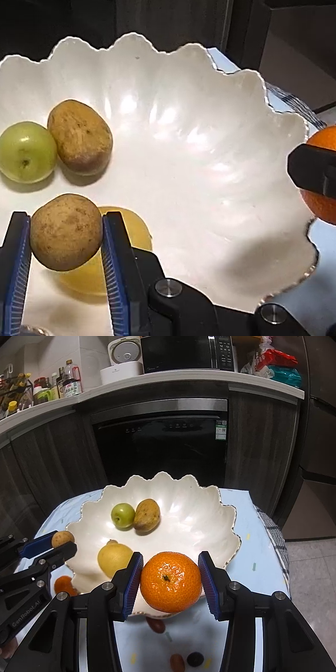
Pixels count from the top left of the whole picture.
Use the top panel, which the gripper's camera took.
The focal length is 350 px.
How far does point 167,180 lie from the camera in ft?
0.964

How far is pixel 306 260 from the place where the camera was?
7.47 inches

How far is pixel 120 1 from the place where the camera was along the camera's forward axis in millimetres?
681

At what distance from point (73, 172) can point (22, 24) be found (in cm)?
48.2

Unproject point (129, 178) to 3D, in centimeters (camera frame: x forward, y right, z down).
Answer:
(29.1, -3.2, 0.9)

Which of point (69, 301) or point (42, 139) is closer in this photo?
point (69, 301)

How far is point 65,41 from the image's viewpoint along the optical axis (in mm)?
305

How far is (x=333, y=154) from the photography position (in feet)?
0.435

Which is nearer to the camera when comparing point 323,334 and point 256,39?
point 323,334

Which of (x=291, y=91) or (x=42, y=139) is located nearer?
(x=42, y=139)

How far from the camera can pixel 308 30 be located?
879 mm

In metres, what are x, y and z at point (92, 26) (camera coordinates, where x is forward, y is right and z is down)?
(0.686, -0.150, -0.299)

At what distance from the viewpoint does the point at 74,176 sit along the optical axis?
0.279 meters

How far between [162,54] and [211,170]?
121 millimetres

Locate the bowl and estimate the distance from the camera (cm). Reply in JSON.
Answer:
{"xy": [269, 111], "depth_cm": 29.1}

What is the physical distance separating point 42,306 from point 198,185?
159mm

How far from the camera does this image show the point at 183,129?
0.331 meters

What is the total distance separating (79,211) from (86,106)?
195 mm
